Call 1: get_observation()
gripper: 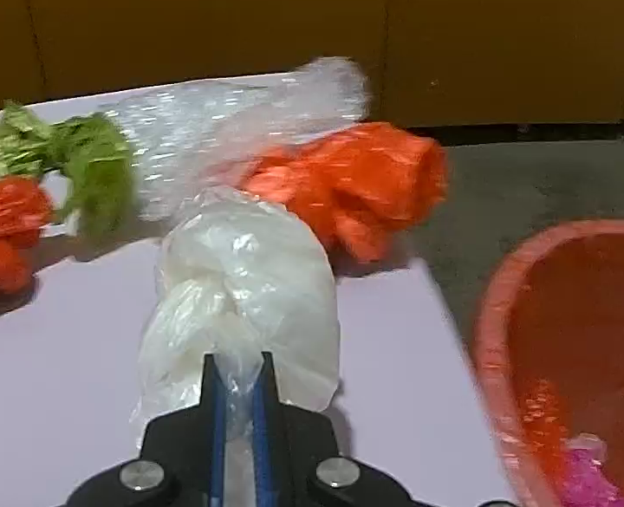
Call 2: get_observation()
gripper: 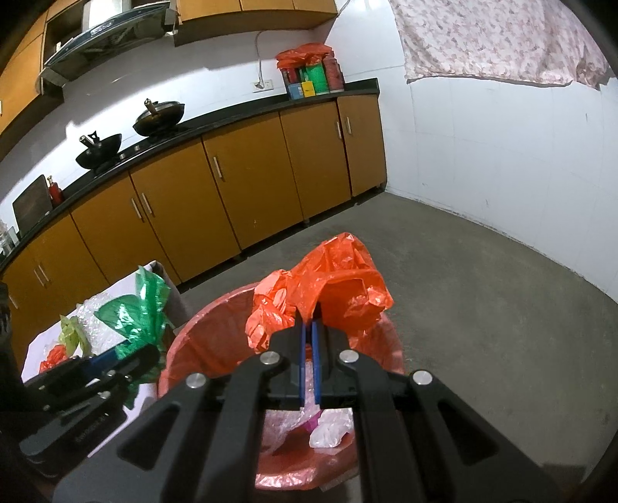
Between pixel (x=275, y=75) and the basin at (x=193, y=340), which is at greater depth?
Pixel (x=275, y=75).
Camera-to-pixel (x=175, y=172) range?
93.1 cm.
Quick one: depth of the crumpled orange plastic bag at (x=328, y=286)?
11.0 cm.
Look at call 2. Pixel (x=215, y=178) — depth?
104.7 cm.
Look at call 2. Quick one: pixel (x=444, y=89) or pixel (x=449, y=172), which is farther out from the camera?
Pixel (x=449, y=172).
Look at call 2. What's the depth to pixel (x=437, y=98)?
96.5 cm.
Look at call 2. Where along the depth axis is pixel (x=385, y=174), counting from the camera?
160.4 cm.
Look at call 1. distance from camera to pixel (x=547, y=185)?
124.5 cm.
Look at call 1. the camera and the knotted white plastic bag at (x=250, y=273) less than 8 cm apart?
No.
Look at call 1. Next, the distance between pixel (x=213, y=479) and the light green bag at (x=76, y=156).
24.9 cm.
